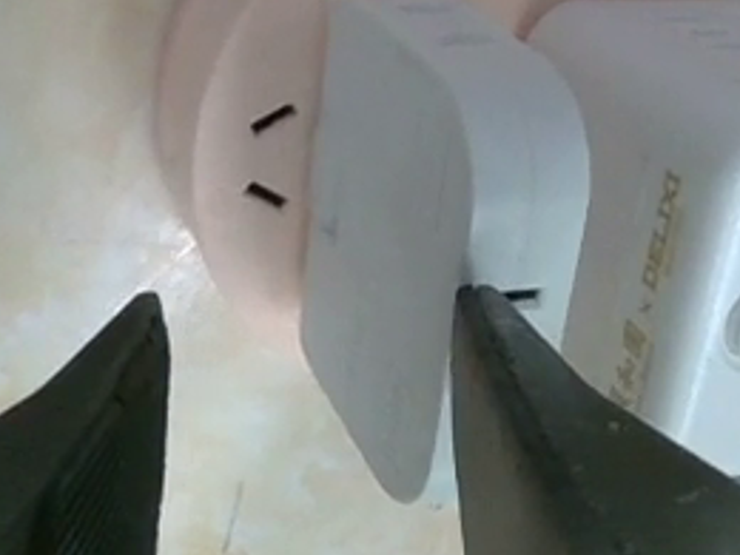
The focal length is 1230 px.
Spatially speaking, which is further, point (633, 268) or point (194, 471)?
point (194, 471)

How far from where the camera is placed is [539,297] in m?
0.157

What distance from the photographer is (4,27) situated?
20.2cm

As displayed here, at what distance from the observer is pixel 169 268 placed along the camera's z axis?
23.6 cm

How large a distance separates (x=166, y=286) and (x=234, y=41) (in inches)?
2.70

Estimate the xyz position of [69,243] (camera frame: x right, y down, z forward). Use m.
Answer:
(-0.056, -0.007, 0.226)

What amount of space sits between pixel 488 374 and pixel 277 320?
0.312ft

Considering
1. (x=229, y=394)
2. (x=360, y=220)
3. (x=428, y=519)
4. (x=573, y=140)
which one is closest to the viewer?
(x=573, y=140)

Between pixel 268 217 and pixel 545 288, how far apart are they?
59 millimetres

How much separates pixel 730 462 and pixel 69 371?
103 mm

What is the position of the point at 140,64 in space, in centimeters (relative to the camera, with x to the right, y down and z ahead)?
(-4.1, -3.8, 21.3)

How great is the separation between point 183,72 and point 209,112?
0.013 meters

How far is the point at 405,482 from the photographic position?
0.172 meters

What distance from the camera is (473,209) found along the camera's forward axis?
14.7cm

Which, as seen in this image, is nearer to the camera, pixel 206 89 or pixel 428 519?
pixel 206 89

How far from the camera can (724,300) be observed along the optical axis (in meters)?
0.163

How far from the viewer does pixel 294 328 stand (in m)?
0.211

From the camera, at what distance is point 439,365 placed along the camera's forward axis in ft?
0.522

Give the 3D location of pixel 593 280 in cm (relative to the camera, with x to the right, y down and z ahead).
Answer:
(3.1, 0.0, 17.5)

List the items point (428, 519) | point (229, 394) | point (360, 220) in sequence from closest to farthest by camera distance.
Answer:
point (360, 220)
point (229, 394)
point (428, 519)

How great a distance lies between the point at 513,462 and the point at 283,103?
102 mm

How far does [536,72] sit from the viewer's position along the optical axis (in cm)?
15.5
